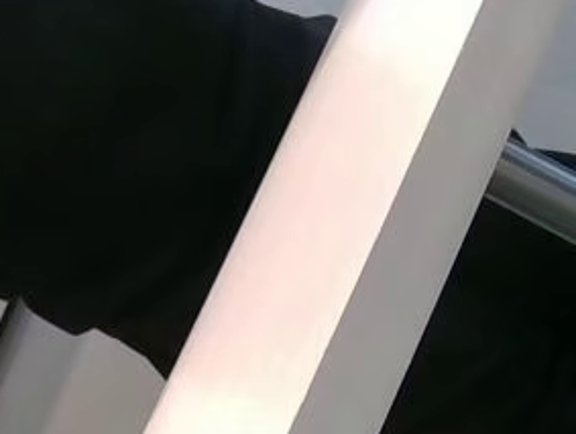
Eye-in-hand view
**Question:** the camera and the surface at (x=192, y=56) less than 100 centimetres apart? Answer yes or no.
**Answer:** Yes.

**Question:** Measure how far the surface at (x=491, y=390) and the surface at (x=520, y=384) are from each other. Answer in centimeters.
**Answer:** 3.1 centimetres.

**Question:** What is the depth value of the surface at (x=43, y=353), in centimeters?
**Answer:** 125.7 centimetres.

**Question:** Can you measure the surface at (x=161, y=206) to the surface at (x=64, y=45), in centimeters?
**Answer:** 14.8 centimetres.

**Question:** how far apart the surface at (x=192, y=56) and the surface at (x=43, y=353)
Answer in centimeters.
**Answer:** 76.3 centimetres.

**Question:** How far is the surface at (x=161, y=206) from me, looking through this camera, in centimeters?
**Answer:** 65.4 centimetres.

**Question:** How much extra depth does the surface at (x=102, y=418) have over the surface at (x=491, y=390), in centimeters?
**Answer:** 49.9 centimetres.

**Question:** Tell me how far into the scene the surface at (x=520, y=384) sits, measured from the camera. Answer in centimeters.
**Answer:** 78.6 centimetres.

